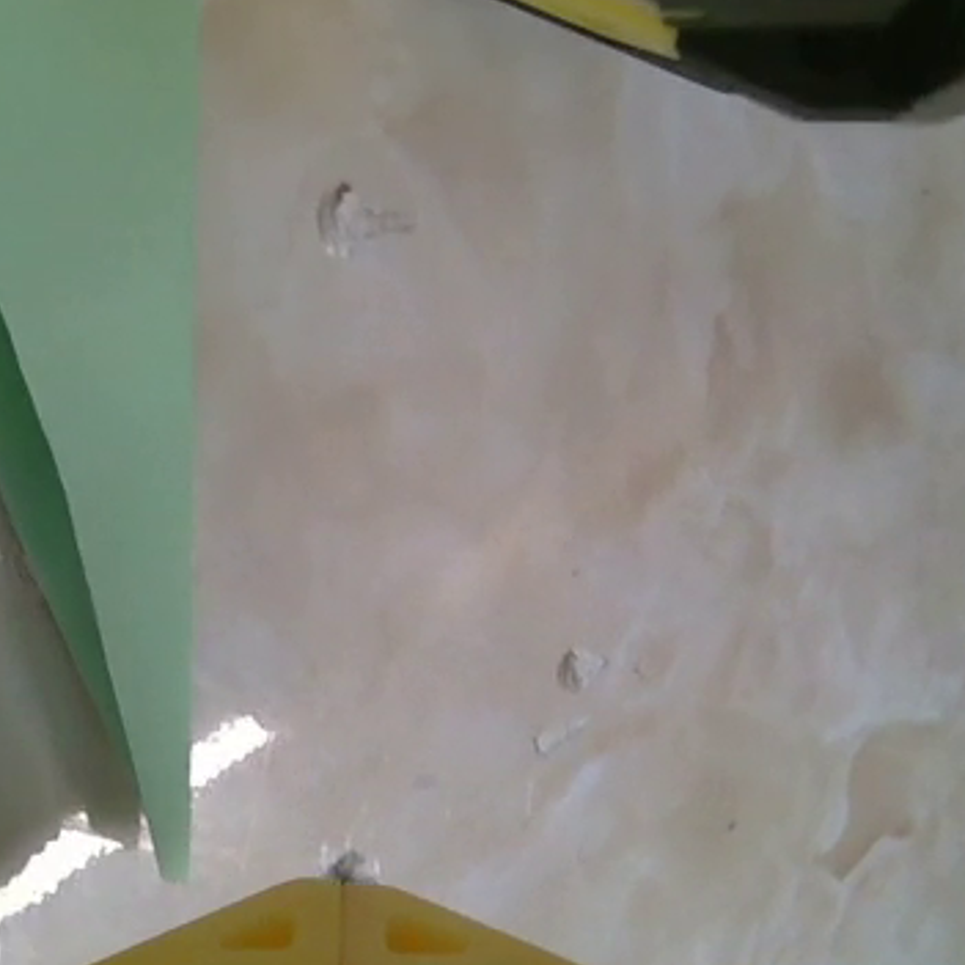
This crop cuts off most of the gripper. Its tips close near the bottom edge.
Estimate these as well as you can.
- in the cam frame, jaws up or down toward the mint-green paper sheet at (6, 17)
= up
- For the mint-green paper sheet, what's the left/right correction for the gripper (cm)? Digits only. Positive means left.
= 3.1
- The mint-green paper sheet — how far ahead of the fingertips along the approach axis (cm)? Digits only.
= 4.1
